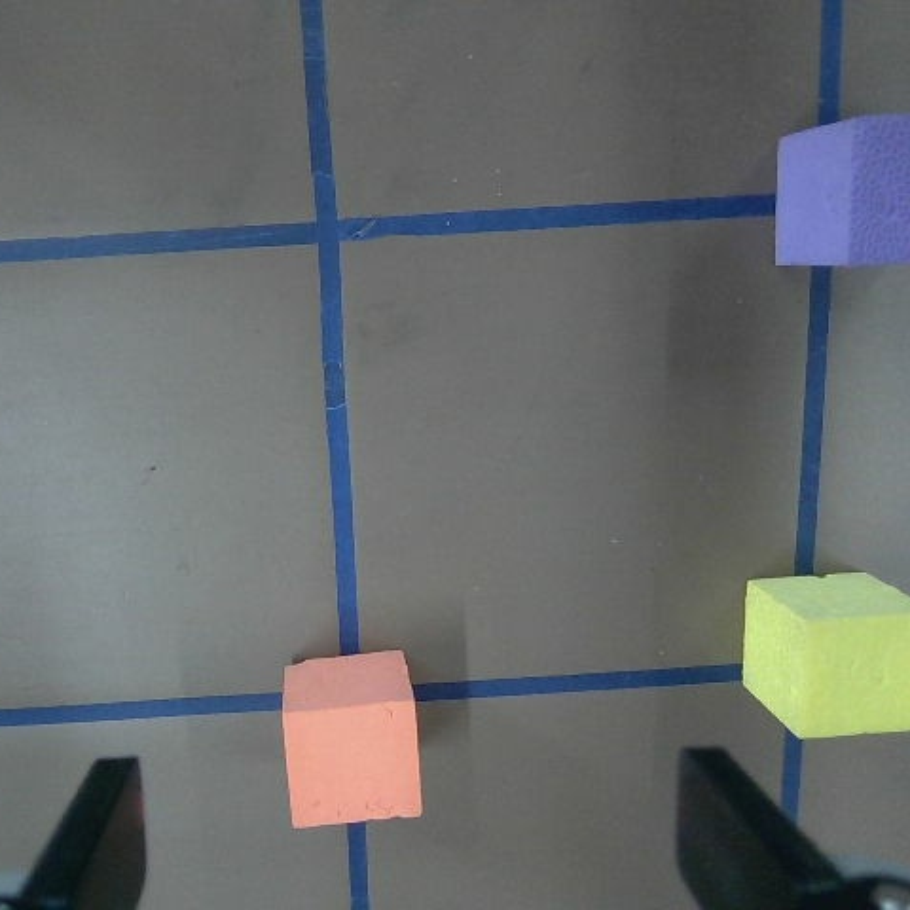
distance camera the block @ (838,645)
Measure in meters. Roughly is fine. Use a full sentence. From the viewpoint of this photo, the block @ (838,645) is 0.40 metres away.
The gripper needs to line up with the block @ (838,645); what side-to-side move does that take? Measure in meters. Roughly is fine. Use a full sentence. Lining my fingers up with the block @ (838,645) takes a sideways move of 0.21 metres to the right.
